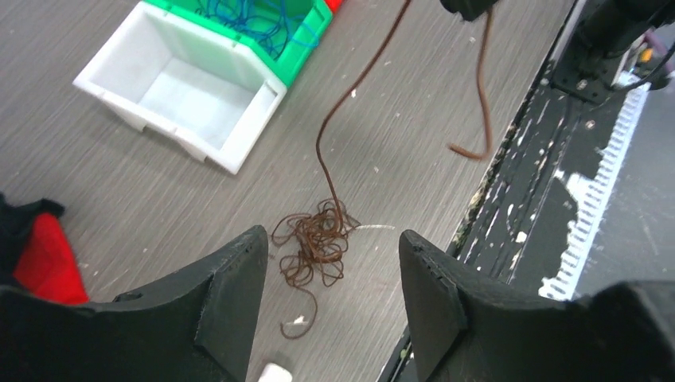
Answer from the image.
Q1. In the direction the gripper is pointing, how far off is the white bin located at (184, 81)? Use cm.
A1. 31.0 cm

Q2. Determine how far the end effector tips are from the red garment located at (45, 272). Use cm.
A2. 37.8 cm

Q3. For the white bin located at (184, 81), what's the left/right correction for the gripper? Use cm.
A3. 19.4 cm left

